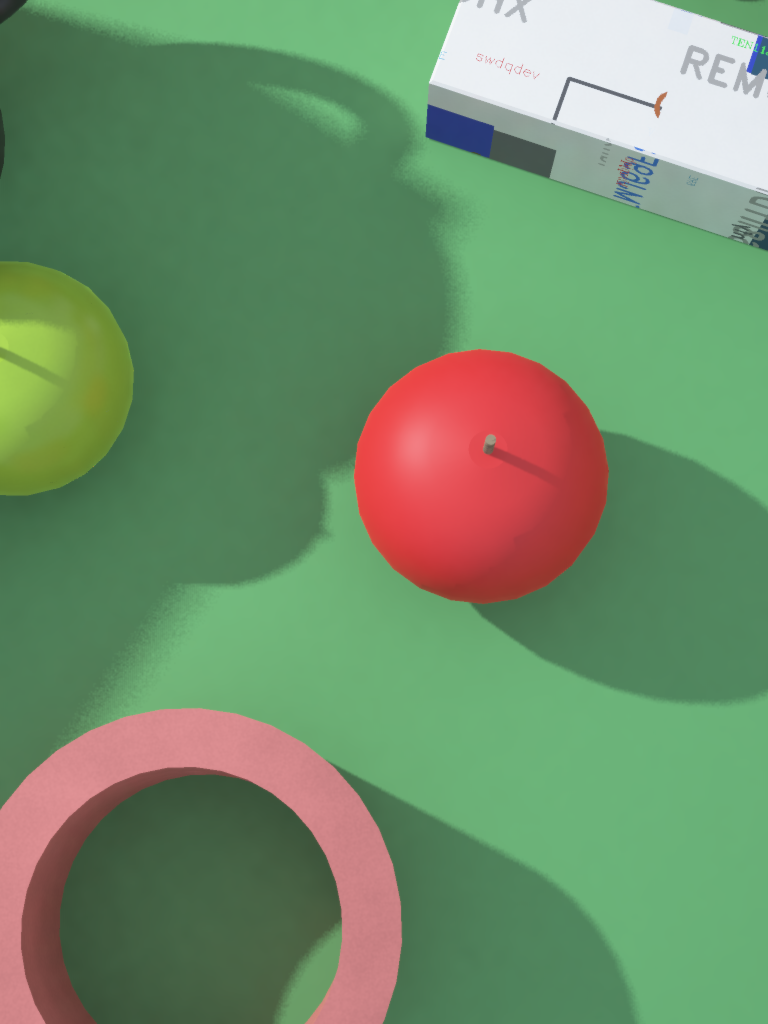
Input: How far would I have to move to get from point (97,960) to point (750,592) in a straight line, in centimeters?
Output: 20.2 cm.
Input: Give an estimate of the distance between point (25,982) and point (600,405). I need it in centimeters.
Output: 21.6 cm.
Input: In this picture, how far from the camera is point (750,592), in centimeters?
Output: 45.5 cm.
Input: Judge whether point (25,982) lies more than 20 cm away from the camera. Write 1 for yes and 0 for no.
Output: 1
Input: Please tell me the depth of point (97,960) as seen from the camera. I need it in centimeters.
Output: 43.6 cm.
Input: Assess if point (328,834) is at a larger distance from the camera than point (600,405). Write 1 for yes and 0 for no.
Output: 0
Input: If I'm looking through this camera, how far away is point (666,150), in centimeters?
Output: 44.1 cm.
